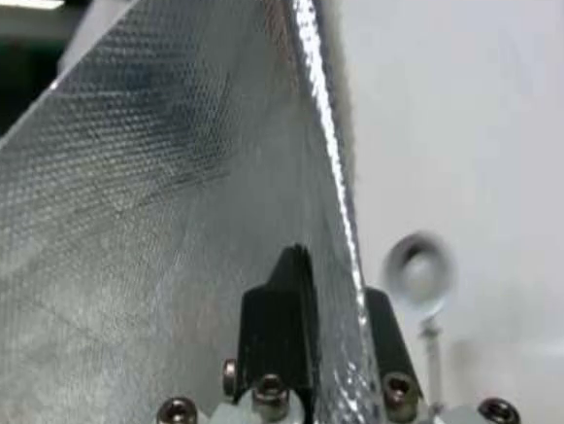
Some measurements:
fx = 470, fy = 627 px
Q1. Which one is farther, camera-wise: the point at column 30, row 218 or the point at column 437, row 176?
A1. the point at column 437, row 176

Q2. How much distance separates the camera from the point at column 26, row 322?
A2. about 166 mm

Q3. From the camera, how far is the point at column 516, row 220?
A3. about 958 mm

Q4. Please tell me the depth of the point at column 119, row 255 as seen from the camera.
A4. about 177 mm

